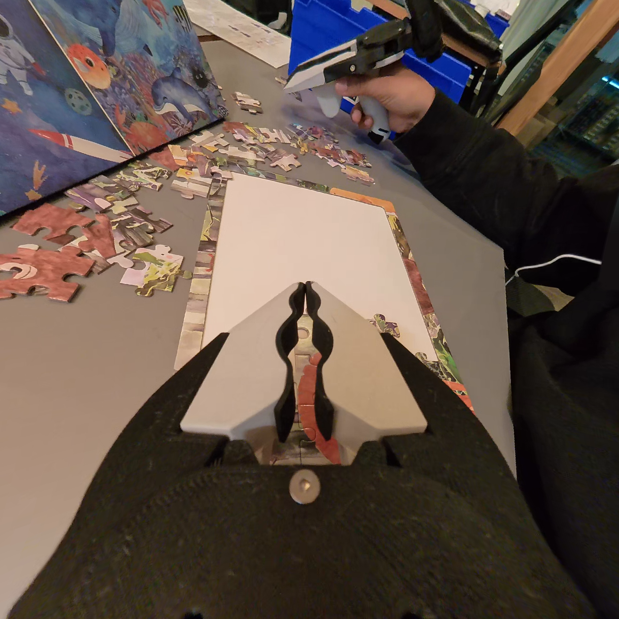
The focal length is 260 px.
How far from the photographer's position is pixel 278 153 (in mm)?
323

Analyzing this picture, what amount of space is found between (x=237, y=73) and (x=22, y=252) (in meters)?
0.427

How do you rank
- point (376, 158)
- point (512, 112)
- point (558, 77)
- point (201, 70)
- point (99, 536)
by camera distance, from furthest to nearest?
1. point (512, 112)
2. point (558, 77)
3. point (376, 158)
4. point (201, 70)
5. point (99, 536)

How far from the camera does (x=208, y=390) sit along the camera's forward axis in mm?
74

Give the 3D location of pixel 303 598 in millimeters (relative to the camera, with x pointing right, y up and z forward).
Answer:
(-1, -42, 38)

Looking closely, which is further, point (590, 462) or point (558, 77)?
point (558, 77)

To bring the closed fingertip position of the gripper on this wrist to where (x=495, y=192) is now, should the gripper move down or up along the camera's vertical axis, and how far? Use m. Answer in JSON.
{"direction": "up", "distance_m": 0.140}

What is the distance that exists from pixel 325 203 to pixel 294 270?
0.115m

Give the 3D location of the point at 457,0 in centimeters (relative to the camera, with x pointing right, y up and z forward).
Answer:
(64.0, 133.5, 112.2)

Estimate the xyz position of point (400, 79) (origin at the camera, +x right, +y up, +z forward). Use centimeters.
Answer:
(11.4, 28.9, 32.6)

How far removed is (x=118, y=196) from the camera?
0.690ft

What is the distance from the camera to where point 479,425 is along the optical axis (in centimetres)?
6.5

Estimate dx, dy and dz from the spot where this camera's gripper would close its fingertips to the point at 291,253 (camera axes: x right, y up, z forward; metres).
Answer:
(-0.017, 0.037, 0.085)

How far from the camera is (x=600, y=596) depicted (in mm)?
133

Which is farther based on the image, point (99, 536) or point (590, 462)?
point (590, 462)

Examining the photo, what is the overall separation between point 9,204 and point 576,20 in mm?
3182

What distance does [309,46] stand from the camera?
428 mm

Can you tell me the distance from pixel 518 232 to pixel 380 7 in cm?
156.9

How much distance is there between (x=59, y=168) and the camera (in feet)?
0.630

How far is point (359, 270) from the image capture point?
253 mm

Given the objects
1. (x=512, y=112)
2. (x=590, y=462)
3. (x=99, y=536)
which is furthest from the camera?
(x=512, y=112)

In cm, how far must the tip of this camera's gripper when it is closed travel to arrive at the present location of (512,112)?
298.2

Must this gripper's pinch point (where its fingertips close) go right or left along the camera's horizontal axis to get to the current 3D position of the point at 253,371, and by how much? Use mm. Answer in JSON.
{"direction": "left", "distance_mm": 17}

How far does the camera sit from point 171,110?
0.861 feet

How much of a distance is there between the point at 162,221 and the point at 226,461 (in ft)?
0.698

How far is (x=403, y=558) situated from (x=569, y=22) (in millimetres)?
2364

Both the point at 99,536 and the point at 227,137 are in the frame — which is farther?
the point at 227,137
